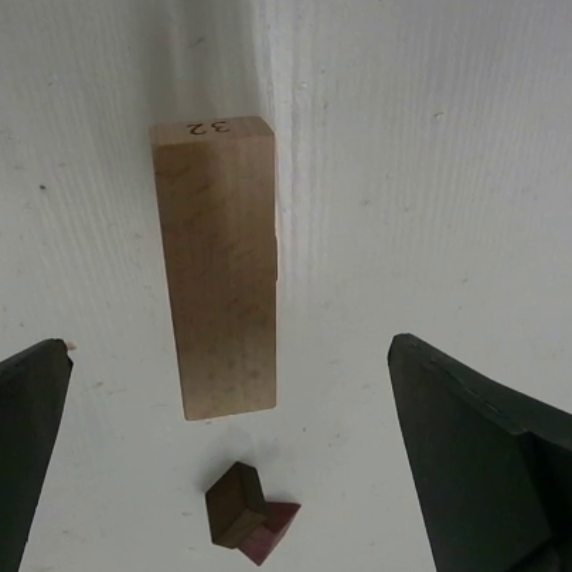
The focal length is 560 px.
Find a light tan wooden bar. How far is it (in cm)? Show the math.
Position in the image: (214, 275)
Edges: (165, 273), (277, 263)
Size in the image = √((277 − 165)² + (273 − 263)²) = 112 px
Physical size ≈ 2.5 cm
Depth = focal length × physical size / size in the image = 560 × 2.5 / 112 = 12.5 cm
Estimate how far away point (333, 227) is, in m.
0.23
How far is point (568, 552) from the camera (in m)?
0.07
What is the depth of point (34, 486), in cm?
12.6
